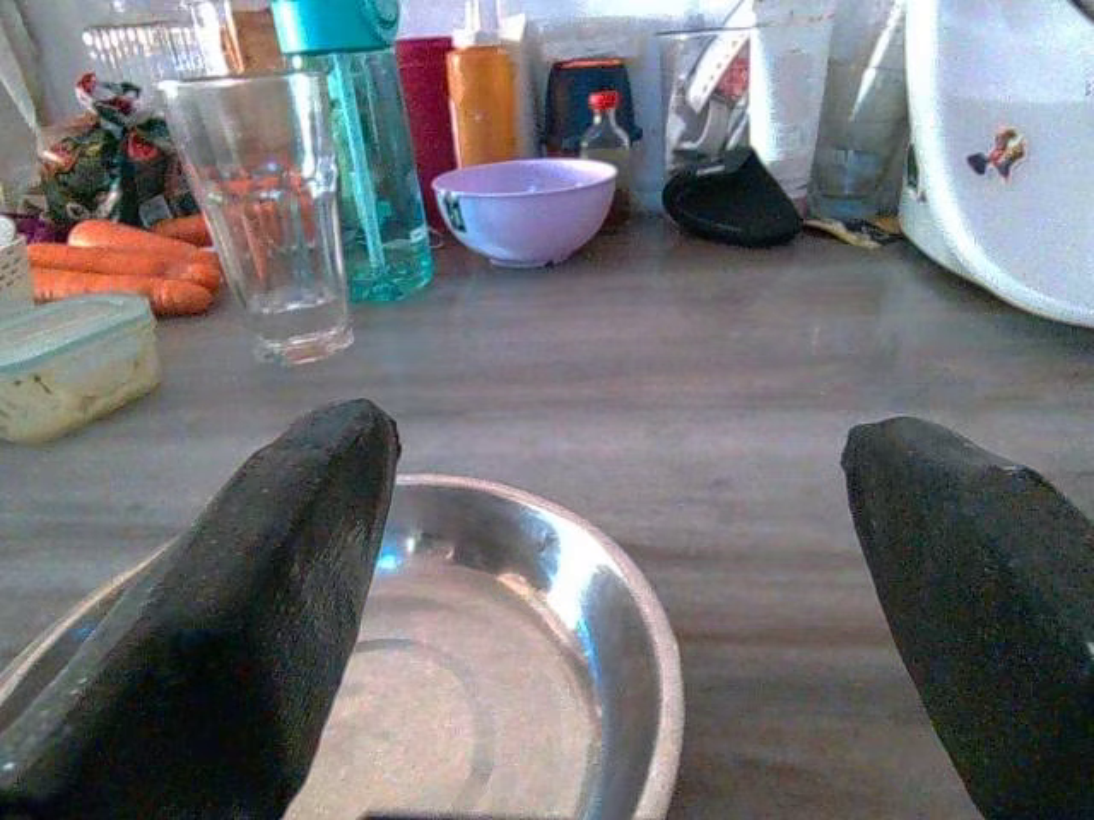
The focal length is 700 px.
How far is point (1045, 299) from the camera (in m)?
0.321
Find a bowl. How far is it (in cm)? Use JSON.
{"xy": [522, 212], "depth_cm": 46.2}
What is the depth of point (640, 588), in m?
0.161
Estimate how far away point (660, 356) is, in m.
0.354
